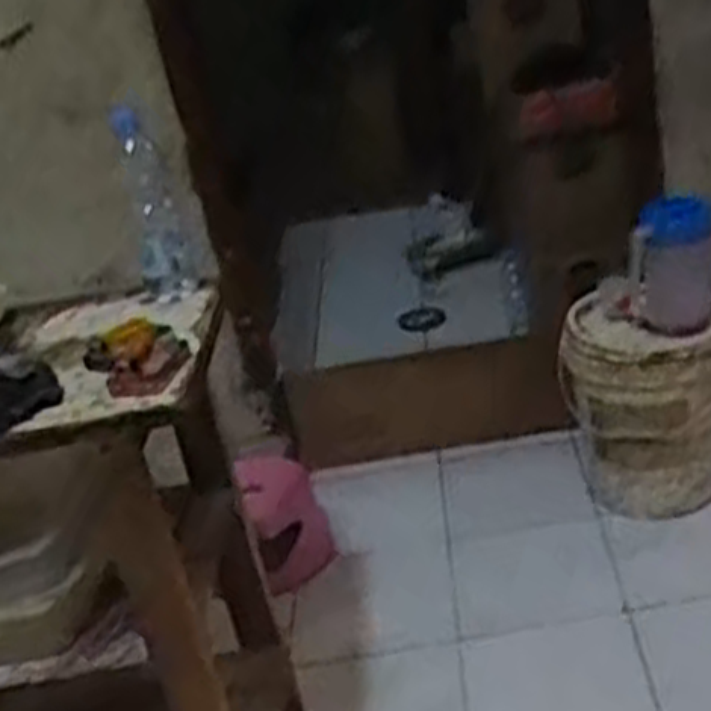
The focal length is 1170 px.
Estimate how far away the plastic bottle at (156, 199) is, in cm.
148.7
